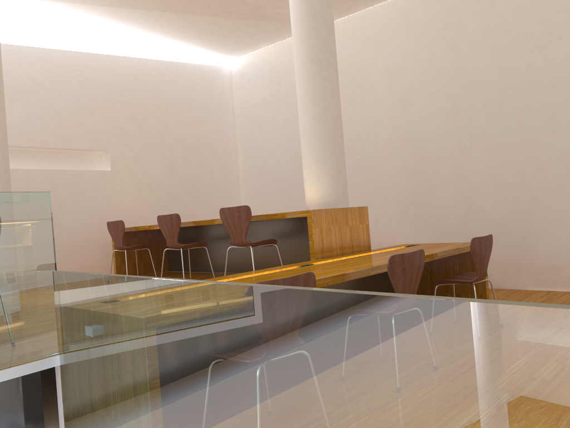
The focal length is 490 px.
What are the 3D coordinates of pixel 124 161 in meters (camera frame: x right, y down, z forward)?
(-2.16, -0.70, 6.65)

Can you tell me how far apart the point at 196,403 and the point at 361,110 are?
5482 mm

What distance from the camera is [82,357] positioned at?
209 cm

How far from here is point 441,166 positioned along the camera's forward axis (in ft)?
18.7

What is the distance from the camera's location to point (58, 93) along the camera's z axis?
239 inches

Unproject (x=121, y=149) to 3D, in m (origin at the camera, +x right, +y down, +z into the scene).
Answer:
(-2.20, -0.86, 6.62)

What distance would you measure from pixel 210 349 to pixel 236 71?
7.23m

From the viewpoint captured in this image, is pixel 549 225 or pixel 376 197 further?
pixel 376 197

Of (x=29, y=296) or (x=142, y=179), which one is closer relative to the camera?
(x=29, y=296)

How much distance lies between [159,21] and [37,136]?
2.10 m

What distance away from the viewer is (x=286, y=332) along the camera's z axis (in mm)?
1112

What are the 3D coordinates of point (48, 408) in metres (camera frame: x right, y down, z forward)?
(-1.31, 1.08, 2.75)

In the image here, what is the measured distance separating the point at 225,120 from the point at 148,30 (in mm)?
1859

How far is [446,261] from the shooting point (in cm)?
434

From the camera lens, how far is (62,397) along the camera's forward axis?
2.32 m

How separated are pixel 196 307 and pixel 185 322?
84 mm

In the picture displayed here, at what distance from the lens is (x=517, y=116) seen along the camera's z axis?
5095 mm

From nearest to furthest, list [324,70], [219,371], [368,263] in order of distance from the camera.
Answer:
1. [219,371]
2. [368,263]
3. [324,70]

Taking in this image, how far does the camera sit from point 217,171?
7.80 metres

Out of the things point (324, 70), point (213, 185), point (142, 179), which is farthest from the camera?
point (213, 185)

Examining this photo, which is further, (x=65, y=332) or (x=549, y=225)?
(x=549, y=225)

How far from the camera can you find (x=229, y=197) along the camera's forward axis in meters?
7.93

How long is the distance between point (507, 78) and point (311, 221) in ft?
9.61
